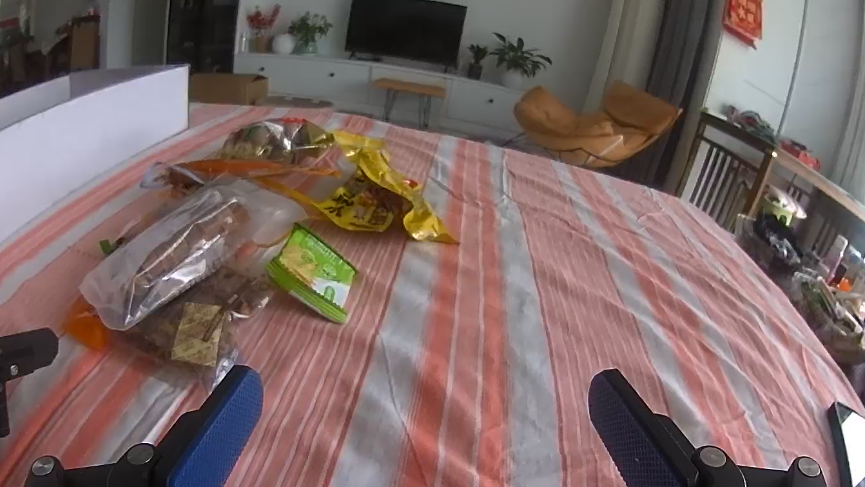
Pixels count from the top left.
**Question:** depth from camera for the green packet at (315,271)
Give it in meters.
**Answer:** 0.238 m

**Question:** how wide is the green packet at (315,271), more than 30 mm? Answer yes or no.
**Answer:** yes

